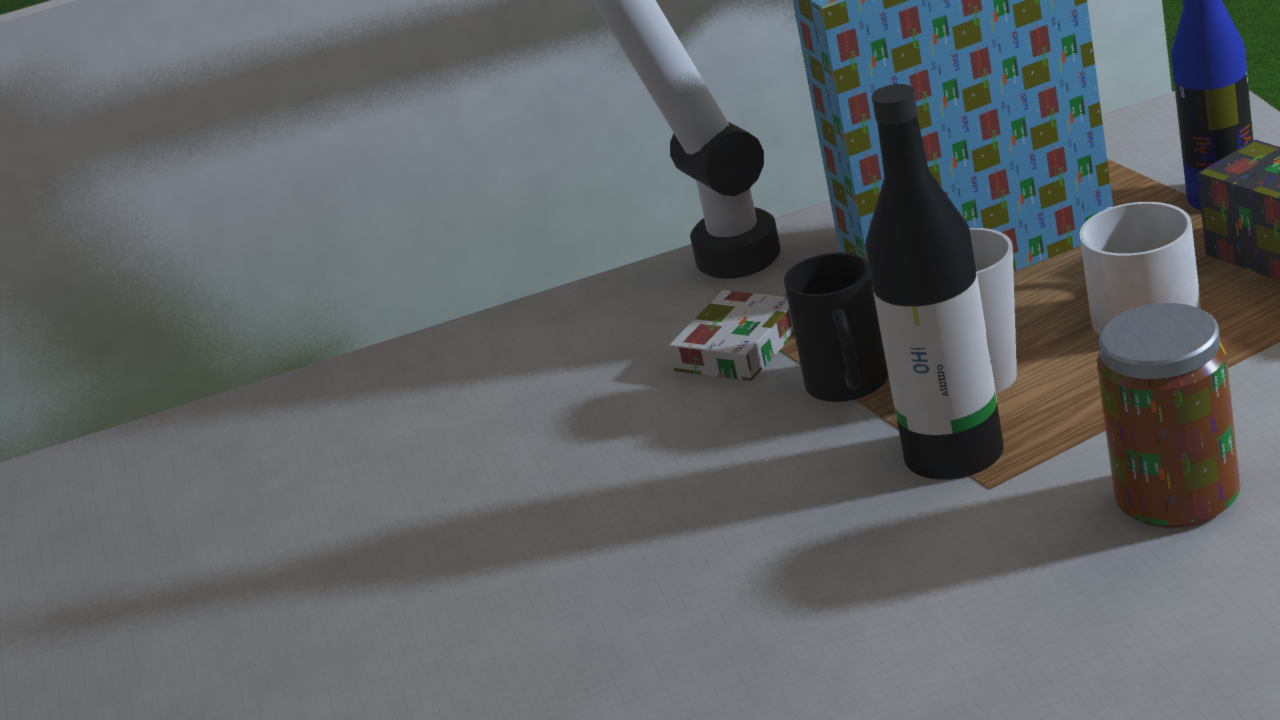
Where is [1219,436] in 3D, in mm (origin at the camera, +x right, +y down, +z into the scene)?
(400, 53, 1763)

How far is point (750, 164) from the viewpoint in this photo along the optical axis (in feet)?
7.24

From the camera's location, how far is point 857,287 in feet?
6.52

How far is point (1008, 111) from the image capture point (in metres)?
2.08

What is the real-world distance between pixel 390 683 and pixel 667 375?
42.1cm

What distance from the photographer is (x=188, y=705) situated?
1.85 m

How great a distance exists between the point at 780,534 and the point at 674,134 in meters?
0.48

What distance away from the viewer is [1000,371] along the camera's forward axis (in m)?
1.99

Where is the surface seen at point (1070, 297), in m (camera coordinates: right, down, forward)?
(0.353, -0.051, 2.097)

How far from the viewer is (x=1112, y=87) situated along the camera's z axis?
255.3 centimetres

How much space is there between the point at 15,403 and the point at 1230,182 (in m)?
1.12

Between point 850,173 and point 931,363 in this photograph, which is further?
point 850,173

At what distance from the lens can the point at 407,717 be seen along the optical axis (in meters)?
1.79

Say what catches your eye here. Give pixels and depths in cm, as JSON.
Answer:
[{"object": "bottle", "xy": [929, 307], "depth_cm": 183.0}, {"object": "mug", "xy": [1138, 259], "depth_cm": 197.5}]

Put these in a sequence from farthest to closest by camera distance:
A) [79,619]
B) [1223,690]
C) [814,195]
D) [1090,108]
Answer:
1. [814,195]
2. [1090,108]
3. [79,619]
4. [1223,690]

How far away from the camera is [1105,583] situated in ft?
5.76

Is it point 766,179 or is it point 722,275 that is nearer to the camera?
point 722,275

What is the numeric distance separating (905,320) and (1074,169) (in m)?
0.36
